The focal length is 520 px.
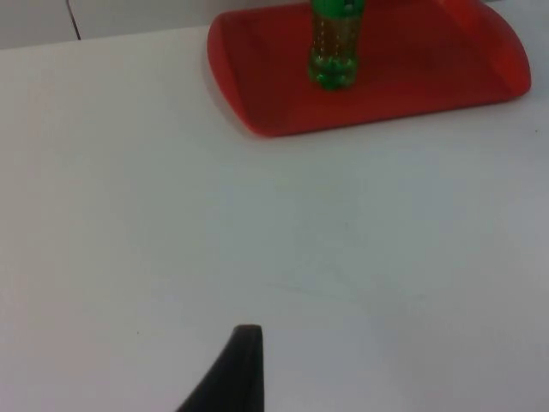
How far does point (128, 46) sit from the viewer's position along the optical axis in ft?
2.287

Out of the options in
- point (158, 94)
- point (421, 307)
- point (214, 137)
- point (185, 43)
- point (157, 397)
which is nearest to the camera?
point (157, 397)

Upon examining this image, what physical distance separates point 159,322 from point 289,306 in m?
0.110

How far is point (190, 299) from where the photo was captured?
1.487ft

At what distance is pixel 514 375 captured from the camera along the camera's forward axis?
0.414 meters

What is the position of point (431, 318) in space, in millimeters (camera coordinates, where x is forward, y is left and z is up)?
(445, -130, -87)

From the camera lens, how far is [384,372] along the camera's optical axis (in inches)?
16.29

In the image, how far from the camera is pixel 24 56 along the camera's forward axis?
68.0 centimetres

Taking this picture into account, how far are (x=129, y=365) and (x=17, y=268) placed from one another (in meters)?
0.146

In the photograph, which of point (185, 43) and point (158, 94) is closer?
point (158, 94)

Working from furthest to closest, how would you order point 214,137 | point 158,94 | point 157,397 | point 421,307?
point 158,94 → point 214,137 → point 421,307 → point 157,397

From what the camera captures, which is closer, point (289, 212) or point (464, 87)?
point (289, 212)

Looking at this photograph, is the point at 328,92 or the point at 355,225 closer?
the point at 355,225

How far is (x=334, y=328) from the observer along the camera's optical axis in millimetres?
438

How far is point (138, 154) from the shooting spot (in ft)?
1.862

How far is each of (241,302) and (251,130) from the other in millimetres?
208

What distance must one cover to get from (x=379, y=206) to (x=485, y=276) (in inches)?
4.63

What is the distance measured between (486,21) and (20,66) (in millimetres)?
602

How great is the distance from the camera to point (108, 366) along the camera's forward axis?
0.415 metres

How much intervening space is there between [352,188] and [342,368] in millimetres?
195

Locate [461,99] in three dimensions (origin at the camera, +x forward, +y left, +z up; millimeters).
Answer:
(620, -215, 135)

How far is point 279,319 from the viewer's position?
0.442m

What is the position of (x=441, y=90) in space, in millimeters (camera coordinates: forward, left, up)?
(638, -197, 151)
